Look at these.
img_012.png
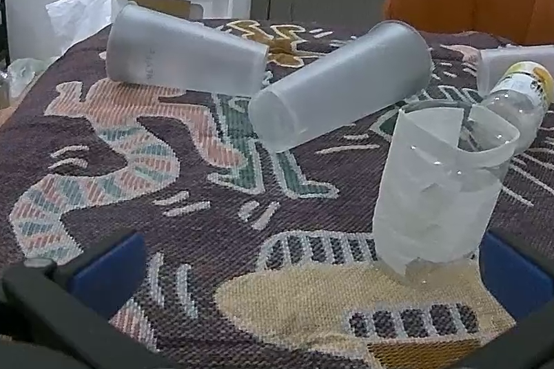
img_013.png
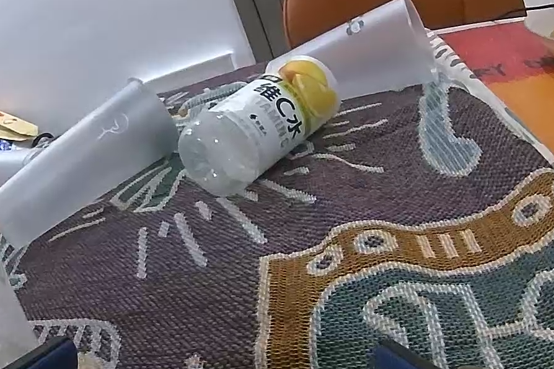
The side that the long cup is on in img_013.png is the left.
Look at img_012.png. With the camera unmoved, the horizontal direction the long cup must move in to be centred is left.
